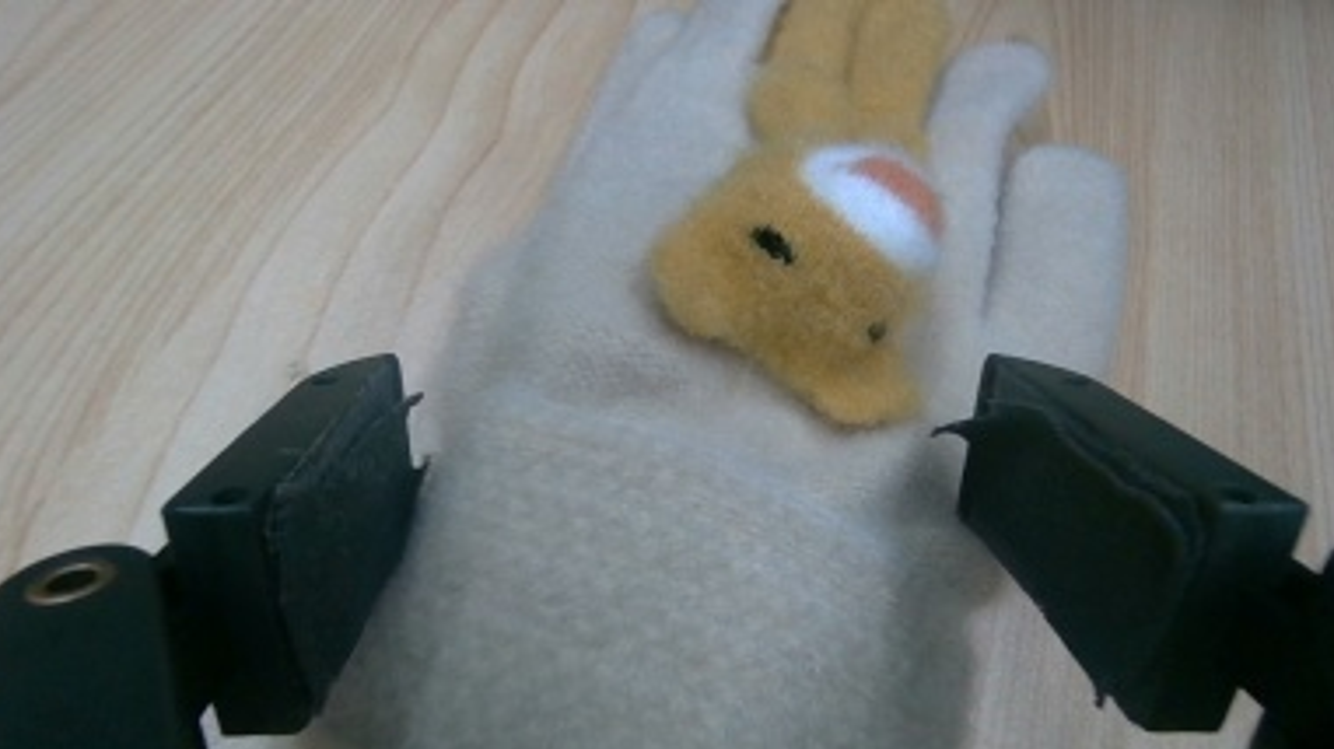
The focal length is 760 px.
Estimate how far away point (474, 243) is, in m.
0.156
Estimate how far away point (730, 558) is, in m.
0.080
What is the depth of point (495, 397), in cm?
8.5
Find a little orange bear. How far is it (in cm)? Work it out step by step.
Position in the image: (814, 264)
Edges: (710, 191), (939, 219)
Size in the image = sqrt((939 - 710)^2 + (219 - 191)^2) = 231 px
Physical size: about 2.9 cm
Depth = focal length * physical size / size in the image = 760 * 2.9 / 231 = 9.5 cm
